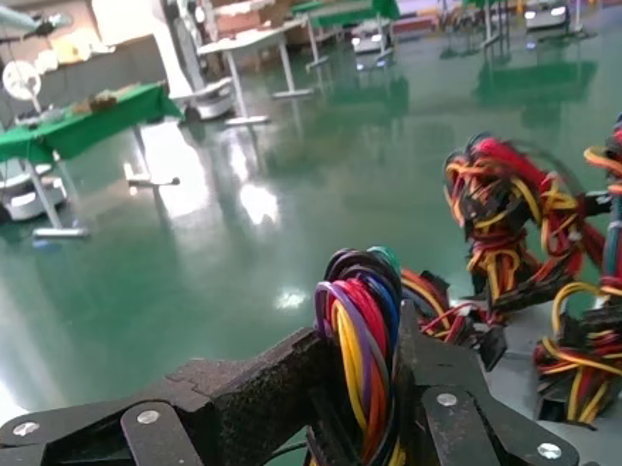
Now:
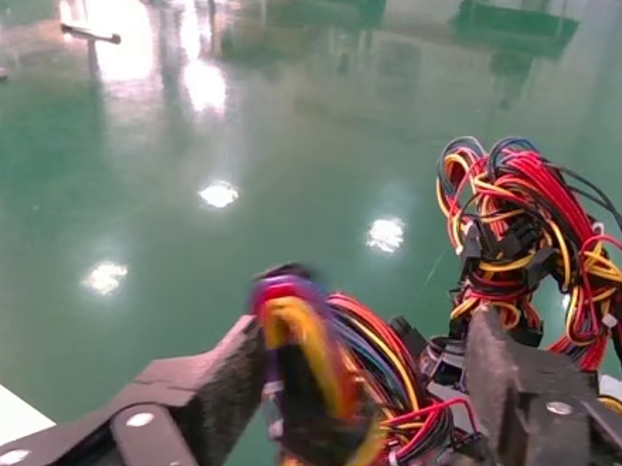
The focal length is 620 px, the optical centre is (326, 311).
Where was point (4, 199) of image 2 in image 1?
[105, 336]
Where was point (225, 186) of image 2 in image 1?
[293, 281]
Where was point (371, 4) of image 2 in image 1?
[396, 97]
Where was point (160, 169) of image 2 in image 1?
[234, 281]
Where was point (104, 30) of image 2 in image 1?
[164, 177]
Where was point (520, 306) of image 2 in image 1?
[519, 251]
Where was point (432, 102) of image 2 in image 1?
hidden
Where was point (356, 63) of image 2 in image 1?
[392, 149]
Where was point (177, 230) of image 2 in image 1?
[259, 331]
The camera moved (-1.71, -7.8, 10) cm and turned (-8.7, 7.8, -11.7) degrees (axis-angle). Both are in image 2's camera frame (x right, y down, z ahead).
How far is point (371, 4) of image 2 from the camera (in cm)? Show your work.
Same point in image 1: (396, 97)
Lens distortion: small
With the camera's turn undone = (396, 97) rotated by (8.7, -7.8, 11.7) degrees = (368, 0)
Disparity in y = 0 - 4 = -4 px, too small to triangulate
Estimated depth ≈ 467.2 cm
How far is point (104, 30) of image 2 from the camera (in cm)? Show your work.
Same point in image 1: (164, 177)
Lens distortion: small
With the camera's turn undone = (164, 177) rotated by (8.7, -7.8, 11.7) degrees = (104, 23)
Disparity in y = 23 - 30 = -7 px, too small to triangulate
Estimated depth ≈ 391.1 cm
